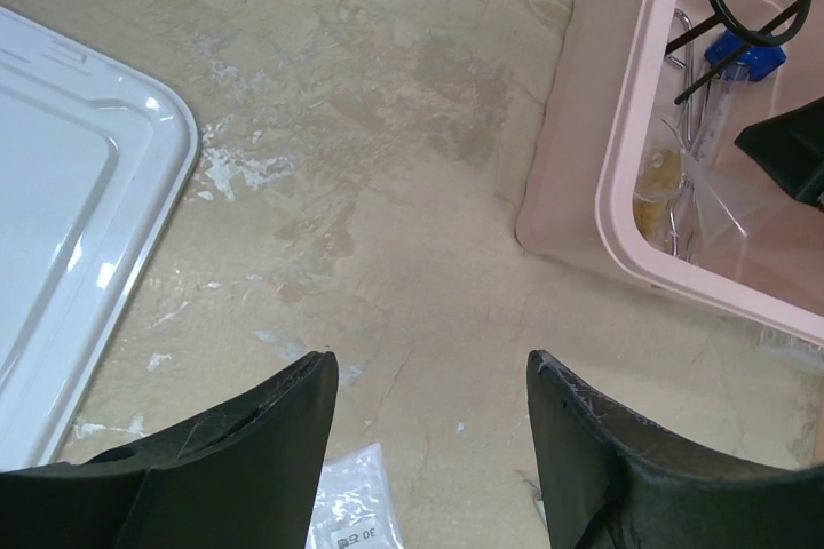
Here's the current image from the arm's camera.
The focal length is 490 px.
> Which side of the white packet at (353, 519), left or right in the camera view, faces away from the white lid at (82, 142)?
right
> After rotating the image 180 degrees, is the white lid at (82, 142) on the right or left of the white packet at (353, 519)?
right
